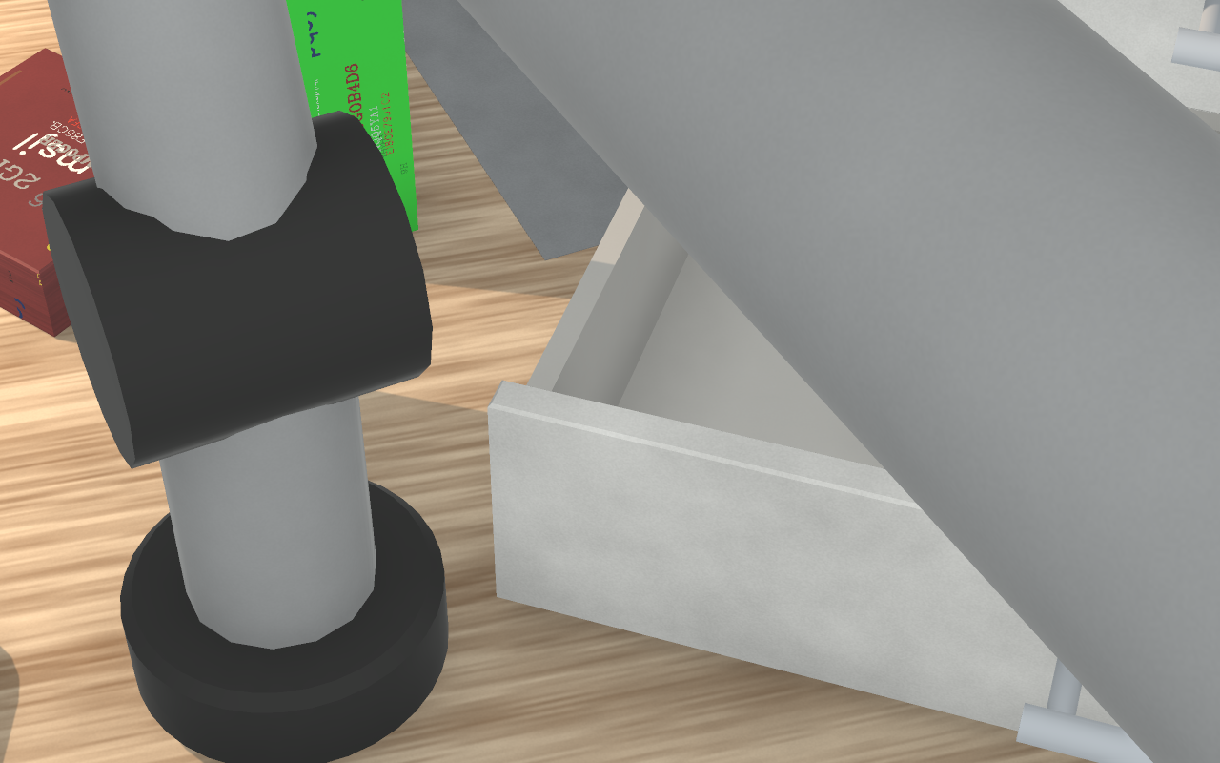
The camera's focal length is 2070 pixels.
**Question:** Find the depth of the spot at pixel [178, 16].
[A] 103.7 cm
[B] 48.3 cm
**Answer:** B

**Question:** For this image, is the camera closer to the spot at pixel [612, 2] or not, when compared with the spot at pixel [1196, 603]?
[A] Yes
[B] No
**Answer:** B

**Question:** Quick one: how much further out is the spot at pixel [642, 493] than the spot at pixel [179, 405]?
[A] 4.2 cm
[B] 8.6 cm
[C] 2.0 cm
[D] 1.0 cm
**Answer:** B

